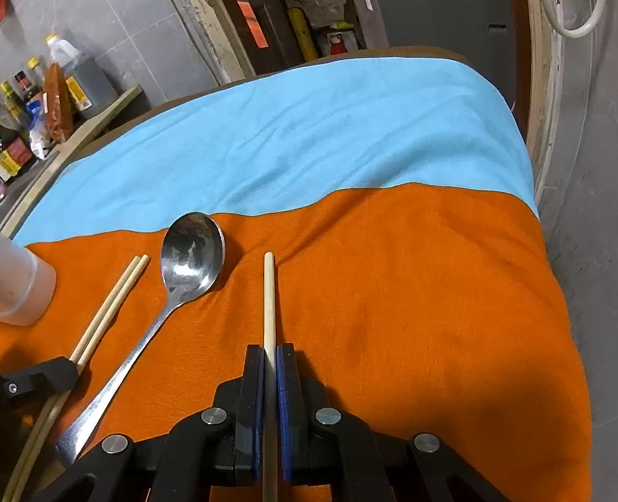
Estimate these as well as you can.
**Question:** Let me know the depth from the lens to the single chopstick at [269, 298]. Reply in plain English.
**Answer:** Roughly 13.5 cm from the viewpoint.

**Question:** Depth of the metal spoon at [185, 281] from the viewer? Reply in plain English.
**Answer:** The metal spoon at [185, 281] sits about 14.7 cm away.

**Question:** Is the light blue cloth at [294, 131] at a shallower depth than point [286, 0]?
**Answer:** Yes

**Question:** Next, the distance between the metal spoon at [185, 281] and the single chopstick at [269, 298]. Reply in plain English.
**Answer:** About 4.5 cm, straight-line.

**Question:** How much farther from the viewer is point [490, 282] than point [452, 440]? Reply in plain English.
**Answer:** It's 3.3 cm farther away.

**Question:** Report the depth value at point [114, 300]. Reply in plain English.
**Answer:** Somewhere near 15.8 cm.

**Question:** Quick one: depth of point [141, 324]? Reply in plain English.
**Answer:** It's about 14.5 cm away.

